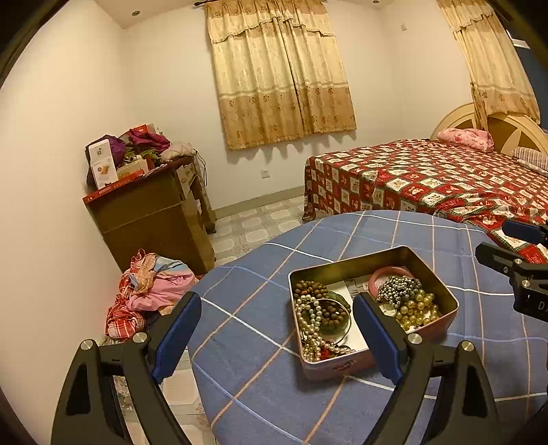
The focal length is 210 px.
- closest between the spot at column 357, row 155 and the spot at column 276, row 138: the spot at column 357, row 155
- the spot at column 420, row 318 vs the spot at column 318, row 410 nearer: the spot at column 318, row 410
- depth difference (the spot at column 332, row 124 farther than the spot at column 222, row 338): 1839 millimetres
- the spot at column 424, row 182 camera range: 613 millimetres
